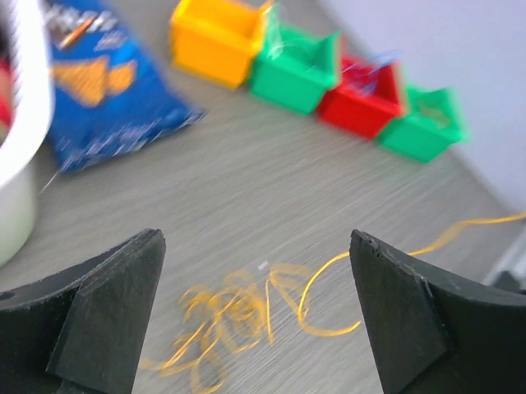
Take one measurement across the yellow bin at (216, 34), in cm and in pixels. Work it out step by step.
Actual span: about 13.4 cm
Edge pixels: (169, 41), (261, 45)
Apparent span = sqrt((261 - 169)^2 + (45 - 41)^2) = 92 px
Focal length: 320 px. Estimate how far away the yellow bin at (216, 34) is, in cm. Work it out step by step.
Depth = focal length * actual span / apparent span = 320 * 13.4 / 92 = 46.6 cm
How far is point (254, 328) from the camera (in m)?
0.324
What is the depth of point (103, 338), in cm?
9.2
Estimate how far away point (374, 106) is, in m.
0.487
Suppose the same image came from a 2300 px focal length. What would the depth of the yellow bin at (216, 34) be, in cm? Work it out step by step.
Depth = focal length * actual span / apparent span = 2300 * 13.4 / 92 = 335.0 cm
